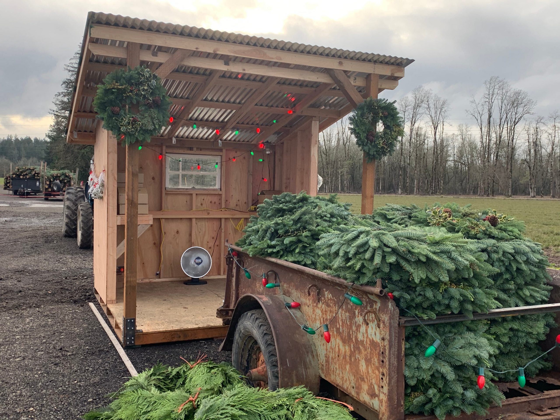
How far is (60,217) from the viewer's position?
71.1 ft

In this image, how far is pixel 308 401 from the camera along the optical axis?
2.41m

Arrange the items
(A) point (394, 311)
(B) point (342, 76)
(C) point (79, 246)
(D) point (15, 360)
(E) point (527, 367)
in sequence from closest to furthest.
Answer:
1. (A) point (394, 311)
2. (E) point (527, 367)
3. (D) point (15, 360)
4. (B) point (342, 76)
5. (C) point (79, 246)

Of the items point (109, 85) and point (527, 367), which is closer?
point (527, 367)

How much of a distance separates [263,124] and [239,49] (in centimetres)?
298

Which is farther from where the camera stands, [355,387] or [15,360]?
[15,360]

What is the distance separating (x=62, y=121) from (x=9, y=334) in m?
39.4

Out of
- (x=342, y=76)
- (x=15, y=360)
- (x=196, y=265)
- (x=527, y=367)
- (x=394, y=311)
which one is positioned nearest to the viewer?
(x=394, y=311)

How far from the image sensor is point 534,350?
274cm

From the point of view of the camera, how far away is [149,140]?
482cm

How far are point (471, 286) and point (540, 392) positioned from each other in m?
0.88

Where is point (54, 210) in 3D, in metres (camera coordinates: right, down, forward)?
(-12.59, 0.03, 24.95)

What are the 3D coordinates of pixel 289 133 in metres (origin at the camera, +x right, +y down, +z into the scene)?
(0.18, -1.38, 8.08)

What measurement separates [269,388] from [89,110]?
5.74m

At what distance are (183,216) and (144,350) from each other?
3422 mm

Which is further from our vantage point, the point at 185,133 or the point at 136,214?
the point at 185,133

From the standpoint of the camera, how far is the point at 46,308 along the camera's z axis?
267 inches

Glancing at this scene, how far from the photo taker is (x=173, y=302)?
6.46 metres

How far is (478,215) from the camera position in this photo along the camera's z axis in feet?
11.5

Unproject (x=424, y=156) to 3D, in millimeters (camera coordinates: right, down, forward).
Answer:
(17366, -6395, 53844)

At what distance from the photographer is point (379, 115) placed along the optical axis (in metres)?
5.82

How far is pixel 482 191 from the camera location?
5203 cm

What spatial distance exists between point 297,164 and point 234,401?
5678mm
